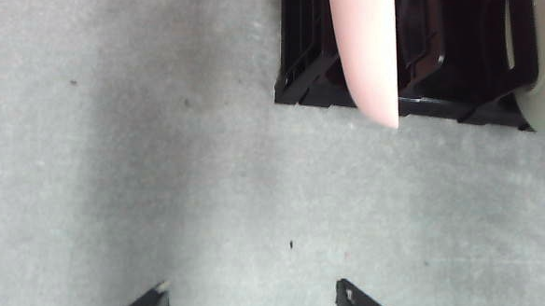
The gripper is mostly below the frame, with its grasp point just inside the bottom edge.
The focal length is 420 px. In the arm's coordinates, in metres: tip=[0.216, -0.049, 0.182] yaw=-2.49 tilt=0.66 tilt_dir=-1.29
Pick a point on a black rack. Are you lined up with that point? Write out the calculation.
Black rack: at (456, 75)
Where the gripper would land if lowered straight down: (188, 297)
Offset right in the image ≈ 0.203 m
Offset up in the image ≈ 0.172 m
Image right, in the arm's axes = (cos(yaw), sin(yaw)) = (cos(-2.49), sin(-2.49)) = (-0.795, -0.606)
Image up, in the arm's axes = (-sin(yaw), cos(yaw)) = (0.606, -0.795)
Move = offset right × image right + offset up × image up = 0.203 × (-0.795, -0.606) + 0.172 × (0.606, -0.795) = (-0.057, -0.260) m
Goal = tip + move = (0.216, -0.049) + (-0.057, -0.260) = (0.159, -0.309) m
Distance to move = √((-0.057)² + (-0.260)²) = 0.266 m
Lined up (within 0.02 m)? 0.266 ≥ 0.02, so no
